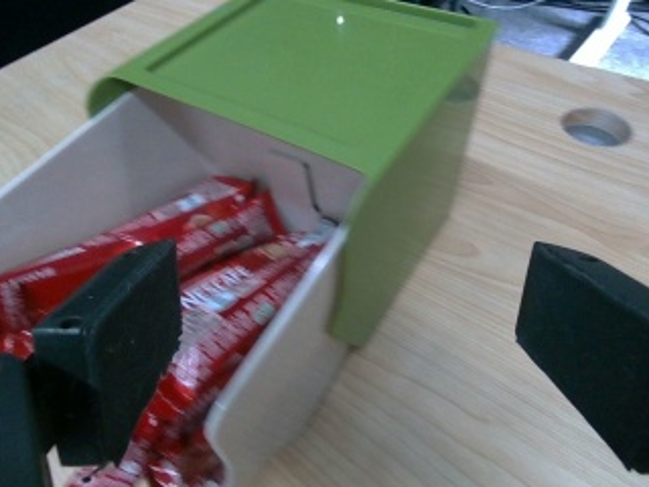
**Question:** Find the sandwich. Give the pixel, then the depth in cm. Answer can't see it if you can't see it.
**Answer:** can't see it

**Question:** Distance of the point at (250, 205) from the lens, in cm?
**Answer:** 23.8

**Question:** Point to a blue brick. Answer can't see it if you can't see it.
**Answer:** can't see it

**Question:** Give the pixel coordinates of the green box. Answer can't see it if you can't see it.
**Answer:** (333, 70)

